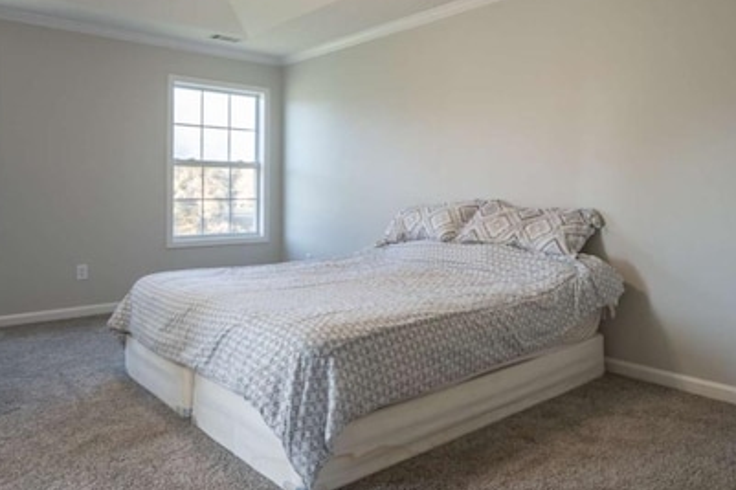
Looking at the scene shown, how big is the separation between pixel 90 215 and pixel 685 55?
4.62 m

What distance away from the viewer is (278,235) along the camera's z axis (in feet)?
19.8

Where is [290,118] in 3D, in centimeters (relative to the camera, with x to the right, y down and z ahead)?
(-78, -132, 581)

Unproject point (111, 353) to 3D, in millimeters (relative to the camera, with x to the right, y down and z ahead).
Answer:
(-1653, 686, 3940)

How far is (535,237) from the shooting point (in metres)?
3.32

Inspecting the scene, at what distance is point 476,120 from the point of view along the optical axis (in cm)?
398

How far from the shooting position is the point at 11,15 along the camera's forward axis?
4.41 meters

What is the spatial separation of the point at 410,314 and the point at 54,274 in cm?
367

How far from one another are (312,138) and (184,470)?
371cm

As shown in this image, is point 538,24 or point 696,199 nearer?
point 696,199

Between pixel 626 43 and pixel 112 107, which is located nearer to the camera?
pixel 626 43

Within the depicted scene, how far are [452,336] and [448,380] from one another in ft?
0.59

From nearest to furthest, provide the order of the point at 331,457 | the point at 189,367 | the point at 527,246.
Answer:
the point at 331,457
the point at 189,367
the point at 527,246

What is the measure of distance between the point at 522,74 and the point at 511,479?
2550mm

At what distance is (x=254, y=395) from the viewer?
7.13 ft

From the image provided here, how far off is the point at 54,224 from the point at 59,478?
303 centimetres

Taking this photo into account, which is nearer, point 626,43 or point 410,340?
point 410,340

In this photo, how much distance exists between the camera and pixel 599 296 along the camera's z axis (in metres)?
3.04

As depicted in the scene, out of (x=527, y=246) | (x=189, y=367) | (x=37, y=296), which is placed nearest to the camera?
(x=189, y=367)

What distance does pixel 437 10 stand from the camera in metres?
4.10

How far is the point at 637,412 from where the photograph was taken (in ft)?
9.09

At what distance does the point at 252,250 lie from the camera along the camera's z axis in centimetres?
589

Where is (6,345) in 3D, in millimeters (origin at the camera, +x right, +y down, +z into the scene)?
(-2404, 654, 4119)
